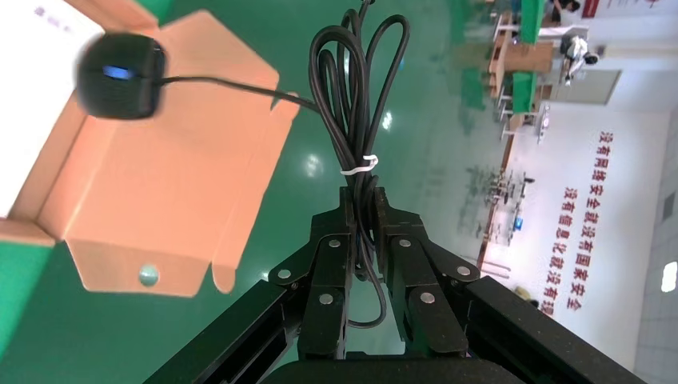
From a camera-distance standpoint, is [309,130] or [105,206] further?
[309,130]

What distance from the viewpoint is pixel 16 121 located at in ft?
1.066

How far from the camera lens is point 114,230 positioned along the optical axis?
0.372 m

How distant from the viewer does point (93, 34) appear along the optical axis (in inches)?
14.37

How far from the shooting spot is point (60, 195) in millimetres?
351

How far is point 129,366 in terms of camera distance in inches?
18.95

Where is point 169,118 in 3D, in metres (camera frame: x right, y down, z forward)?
(-0.196, -0.089, 0.397)

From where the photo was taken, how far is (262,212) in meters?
0.562

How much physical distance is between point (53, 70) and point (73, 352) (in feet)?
1.047

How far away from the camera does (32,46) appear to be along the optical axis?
325 mm

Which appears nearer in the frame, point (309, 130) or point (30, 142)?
point (30, 142)

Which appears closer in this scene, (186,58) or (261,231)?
(186,58)

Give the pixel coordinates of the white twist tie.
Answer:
[360,166]

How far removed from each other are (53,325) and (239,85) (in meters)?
0.352

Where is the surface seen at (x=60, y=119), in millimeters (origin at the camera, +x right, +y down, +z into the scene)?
(-288, -78, 354)

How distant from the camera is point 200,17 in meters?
0.394

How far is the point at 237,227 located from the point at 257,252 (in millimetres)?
71

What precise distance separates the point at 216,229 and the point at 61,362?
8.91 inches
